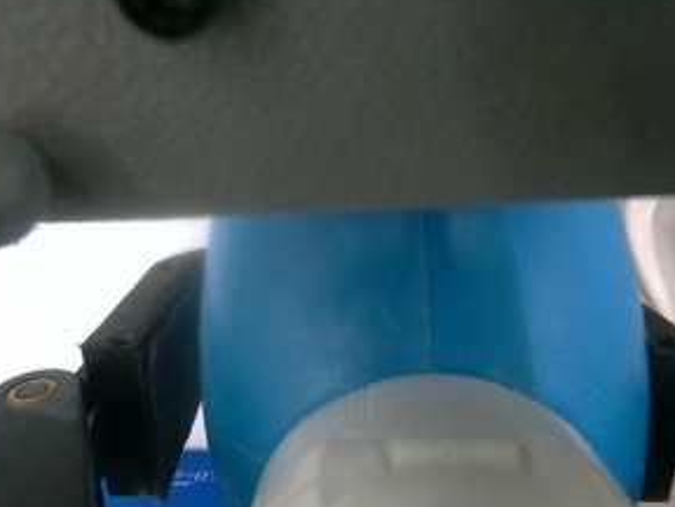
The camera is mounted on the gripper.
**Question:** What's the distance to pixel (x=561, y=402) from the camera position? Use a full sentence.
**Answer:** From the lens, pixel (x=561, y=402) is about 7.1 cm away.

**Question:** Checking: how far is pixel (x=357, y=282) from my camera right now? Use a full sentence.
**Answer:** In camera coordinates, pixel (x=357, y=282) has a depth of 7.2 cm.

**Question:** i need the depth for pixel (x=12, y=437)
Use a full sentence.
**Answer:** Relative to the camera, pixel (x=12, y=437) sits at a depth of 6.4 cm.

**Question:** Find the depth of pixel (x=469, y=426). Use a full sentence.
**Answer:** In this image, the depth of pixel (x=469, y=426) is roughly 6.3 cm.

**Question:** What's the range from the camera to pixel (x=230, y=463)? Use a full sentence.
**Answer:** The camera sees pixel (x=230, y=463) at a depth of 7.7 cm.

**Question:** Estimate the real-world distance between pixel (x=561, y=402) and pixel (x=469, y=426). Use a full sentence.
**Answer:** Measured point to point, pixel (x=561, y=402) and pixel (x=469, y=426) are 1.6 cm apart.

